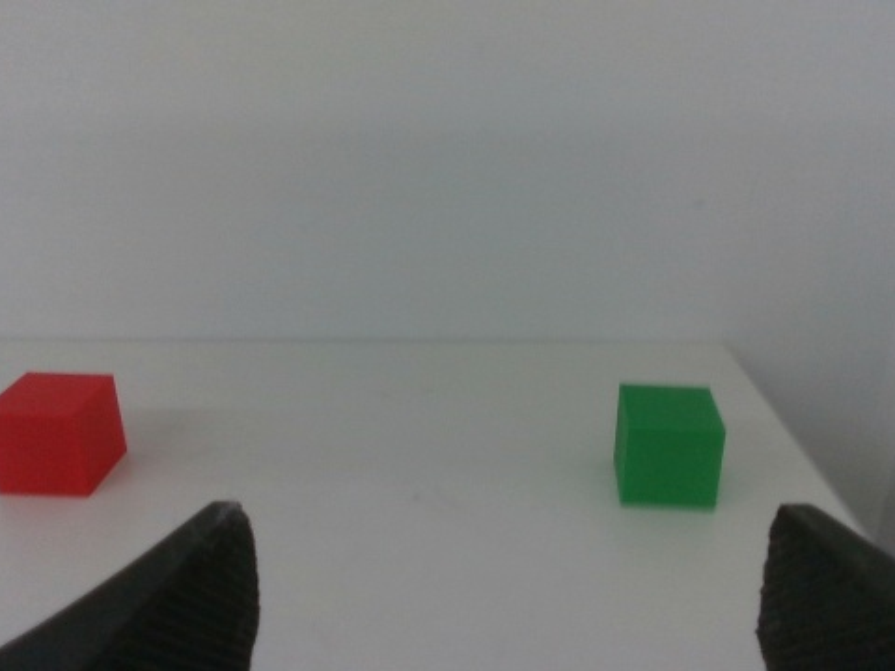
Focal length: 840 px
Operator: To guard the green cube seen at <670, 431> against a sideways collision with the red cube seen at <53, 418>, on which side of the green cube seen at <670, 431> should a bumper go, right or left?
Robot: left
Operator: With the picture turned half a revolution, where would the red cube seen at <53, 418> lie relative to the gripper, right or left?
Robot: right
